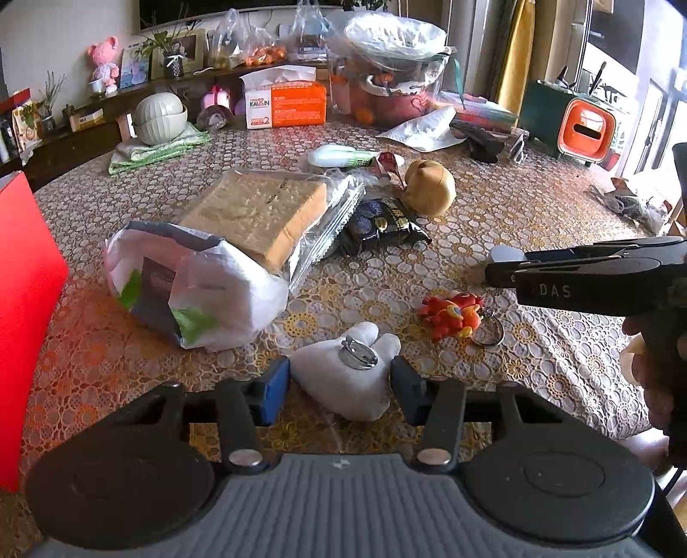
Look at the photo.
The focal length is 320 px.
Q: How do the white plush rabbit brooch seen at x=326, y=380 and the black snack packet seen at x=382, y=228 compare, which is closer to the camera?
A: the white plush rabbit brooch
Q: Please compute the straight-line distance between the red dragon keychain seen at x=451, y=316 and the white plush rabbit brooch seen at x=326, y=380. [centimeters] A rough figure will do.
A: roughly 9 centimeters
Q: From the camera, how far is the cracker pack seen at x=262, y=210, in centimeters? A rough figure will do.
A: roughly 22 centimeters
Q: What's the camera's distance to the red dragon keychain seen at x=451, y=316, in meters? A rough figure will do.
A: roughly 0.18 meters
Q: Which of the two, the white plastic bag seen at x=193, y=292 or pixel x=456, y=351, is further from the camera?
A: pixel x=456, y=351
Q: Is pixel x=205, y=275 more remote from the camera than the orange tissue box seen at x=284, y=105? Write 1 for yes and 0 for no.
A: 0
